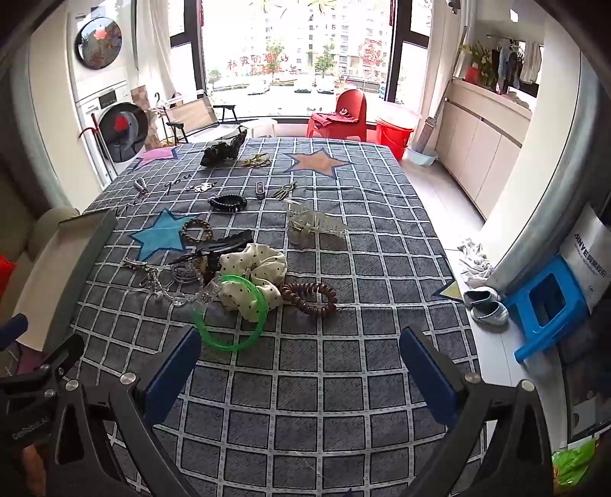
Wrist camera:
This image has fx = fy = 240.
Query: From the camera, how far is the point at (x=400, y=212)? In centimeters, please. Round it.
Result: Its depth is about 37 cm.
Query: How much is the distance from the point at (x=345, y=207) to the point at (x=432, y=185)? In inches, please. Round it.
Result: Roughly 63 in in a straight line.
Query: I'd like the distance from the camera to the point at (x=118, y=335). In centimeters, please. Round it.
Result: Roughly 22 cm.
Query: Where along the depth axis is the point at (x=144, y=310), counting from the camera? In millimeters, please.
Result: The depth is 241 mm.
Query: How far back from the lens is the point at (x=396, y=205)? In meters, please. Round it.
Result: Close to 0.38 m.
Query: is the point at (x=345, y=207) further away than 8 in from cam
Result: yes
